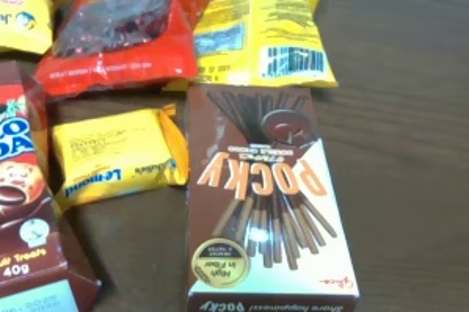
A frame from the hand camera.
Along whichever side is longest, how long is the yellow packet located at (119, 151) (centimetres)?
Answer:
~7 cm
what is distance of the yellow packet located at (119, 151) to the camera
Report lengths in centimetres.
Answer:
~27 cm
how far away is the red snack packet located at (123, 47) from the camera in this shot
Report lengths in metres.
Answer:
~0.31 m
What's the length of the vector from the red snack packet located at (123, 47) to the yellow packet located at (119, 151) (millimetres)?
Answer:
~81 mm
